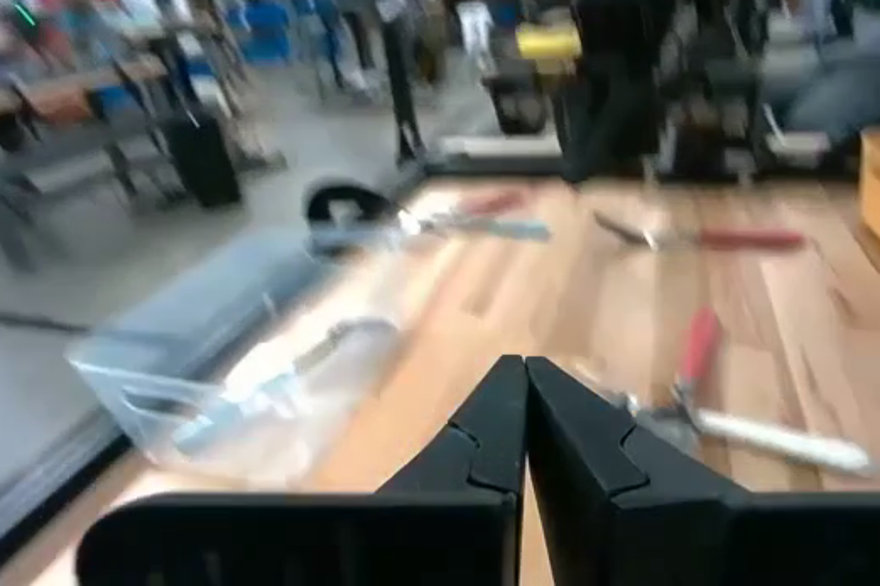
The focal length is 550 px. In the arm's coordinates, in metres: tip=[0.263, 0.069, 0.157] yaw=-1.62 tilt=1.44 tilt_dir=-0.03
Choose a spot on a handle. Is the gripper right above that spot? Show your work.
Handle: at (825, 451)
Going straight down, the gripper lands: below the image
Gap right in the image ≈ 0.160 m
Gap up in the image ≈ 0.131 m
Image right, in the arm's axes = (cos(yaw), sin(yaw)) = (cos(-1.62), sin(-1.62)) = (-0.049, -0.999)
Image up, in the arm's axes = (-sin(yaw), cos(yaw)) = (0.999, -0.049)
Move = gap right × image right + gap up × image up = 0.160 × (-0.049, -0.999) + 0.131 × (0.999, -0.049) = (0.123, -0.166) m
Goal = tip + move = (0.263, 0.069) + (0.123, -0.166) = (0.386, -0.097) m
Length of the move = √(0.123² + (-0.166)²) = 0.207 m
Lined up (within 0.02 m)? 0.207 ≥ 0.02, so no
